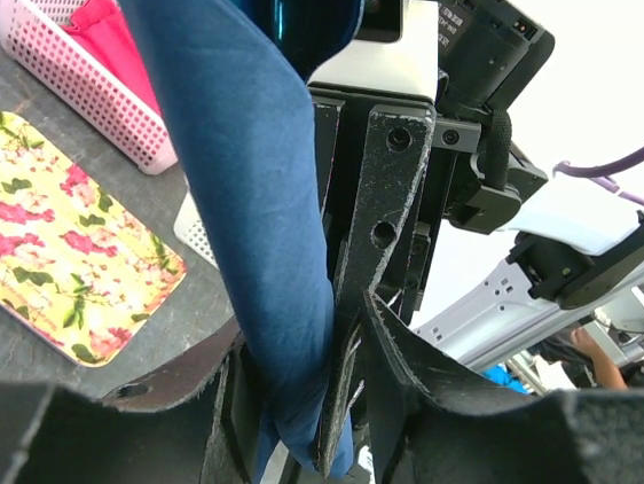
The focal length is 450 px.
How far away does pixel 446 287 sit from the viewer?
2.970 feet

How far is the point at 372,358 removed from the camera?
4.27 inches

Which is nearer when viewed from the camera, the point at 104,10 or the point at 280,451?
the point at 280,451

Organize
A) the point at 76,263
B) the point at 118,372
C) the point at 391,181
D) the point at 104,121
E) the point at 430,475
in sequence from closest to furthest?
1. the point at 430,475
2. the point at 391,181
3. the point at 118,372
4. the point at 76,263
5. the point at 104,121

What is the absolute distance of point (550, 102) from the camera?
713 millimetres

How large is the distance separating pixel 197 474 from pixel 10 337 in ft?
1.418

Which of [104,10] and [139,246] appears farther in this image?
[104,10]

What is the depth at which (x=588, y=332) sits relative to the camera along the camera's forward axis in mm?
970

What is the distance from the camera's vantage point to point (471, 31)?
20.1 cm

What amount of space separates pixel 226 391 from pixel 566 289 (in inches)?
18.13

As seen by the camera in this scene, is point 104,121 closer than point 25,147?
No

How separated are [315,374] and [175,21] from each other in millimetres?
97

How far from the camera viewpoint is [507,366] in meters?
1.367

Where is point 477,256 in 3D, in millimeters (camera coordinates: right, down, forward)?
(298, 28, 865)

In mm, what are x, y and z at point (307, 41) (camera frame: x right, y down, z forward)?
(-4, -53, 119)

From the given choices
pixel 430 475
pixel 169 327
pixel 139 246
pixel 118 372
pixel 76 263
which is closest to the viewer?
pixel 430 475

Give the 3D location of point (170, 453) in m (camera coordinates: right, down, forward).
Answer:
(-0.017, 0.024, 0.051)

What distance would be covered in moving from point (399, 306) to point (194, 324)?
42.6 centimetres

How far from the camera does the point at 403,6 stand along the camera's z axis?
0.434ft

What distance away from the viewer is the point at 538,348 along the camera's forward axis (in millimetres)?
1538

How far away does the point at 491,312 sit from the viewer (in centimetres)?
53.0

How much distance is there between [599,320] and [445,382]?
107.4 centimetres
